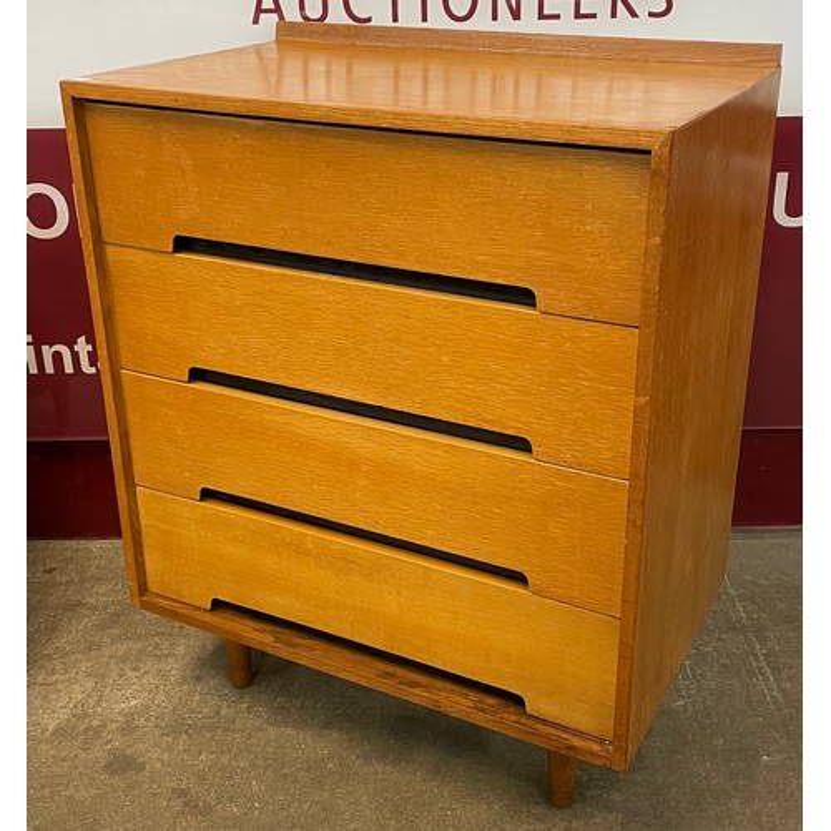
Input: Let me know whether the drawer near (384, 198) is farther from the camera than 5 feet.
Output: yes
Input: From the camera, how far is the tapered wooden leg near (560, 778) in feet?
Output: The z-distance from the camera to the tapered wooden leg near (560, 778) is 7.1 feet.
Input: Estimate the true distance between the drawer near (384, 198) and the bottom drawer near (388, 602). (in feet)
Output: Straight-line distance, the drawer near (384, 198) to the bottom drawer near (388, 602): 1.8 feet.
